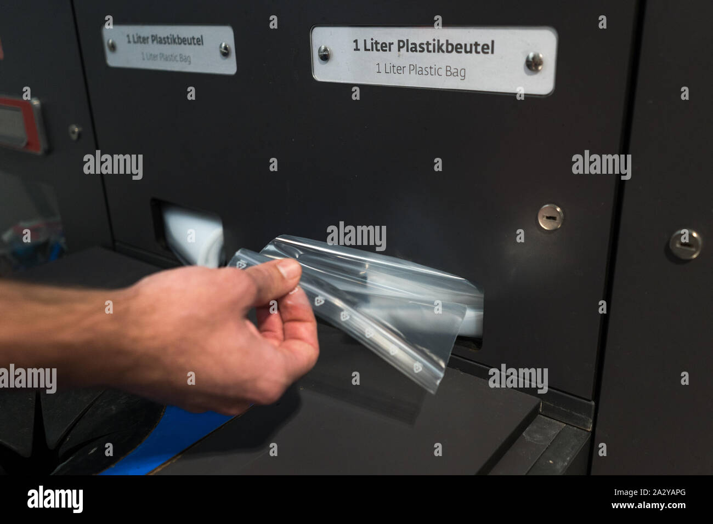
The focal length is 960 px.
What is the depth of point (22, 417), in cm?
82.7
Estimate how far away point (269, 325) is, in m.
0.770
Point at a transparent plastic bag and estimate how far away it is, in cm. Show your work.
Position in the image: (382, 301)
Edges: (239, 250), (478, 336)
Apparent span = sqrt((478 - 239)**2 + (336 - 250)**2) = 254 px
Real span ~ 22.0 cm
Distance from the camera = focal length * real span / apparent span = 960 * 22.0 / 254 = 83.1 cm
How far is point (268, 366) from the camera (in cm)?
70.9
